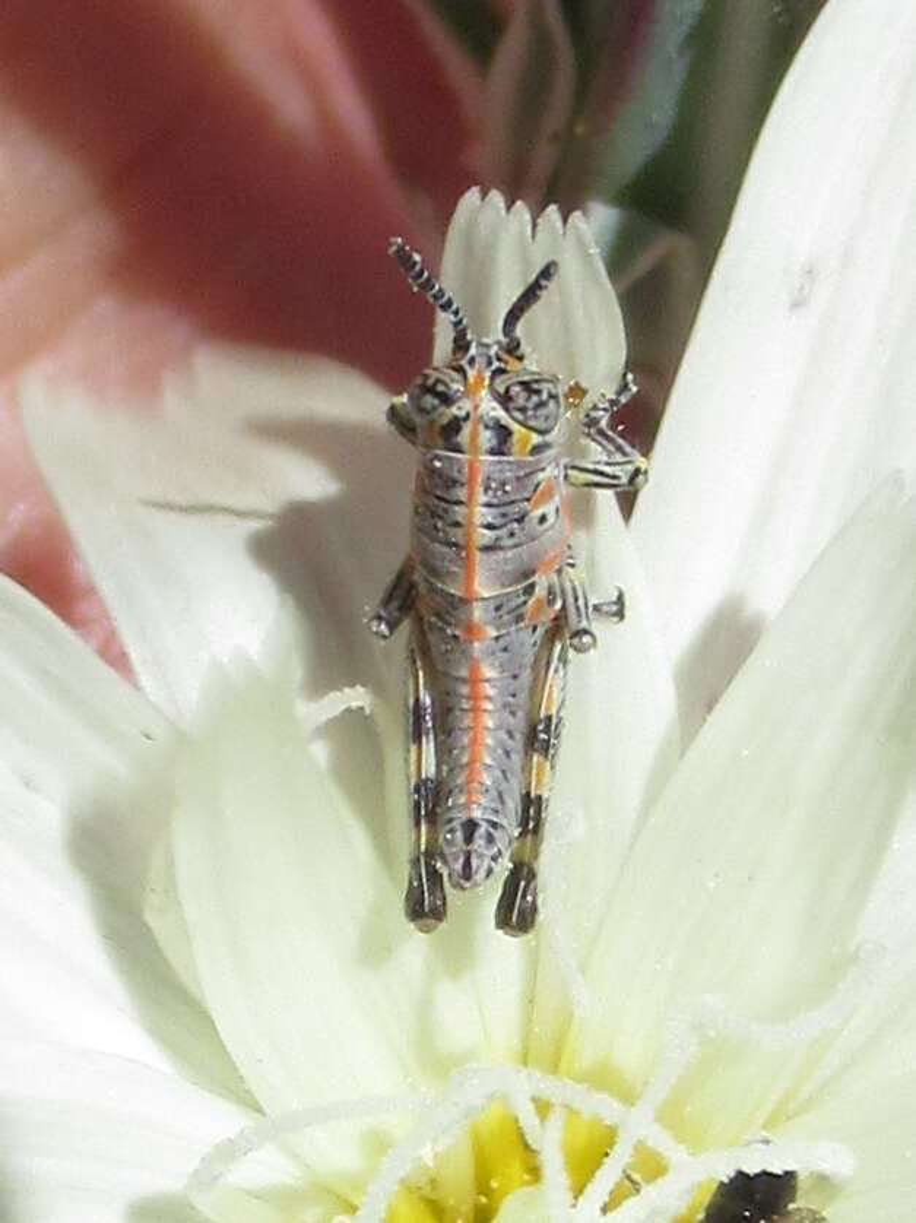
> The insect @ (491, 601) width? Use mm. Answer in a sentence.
The real width of the insect @ (491, 601) is roughly 4 mm.
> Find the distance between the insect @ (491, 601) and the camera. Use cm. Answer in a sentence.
Seen from the camera, the insect @ (491, 601) lies at a depth of 4.2 cm.
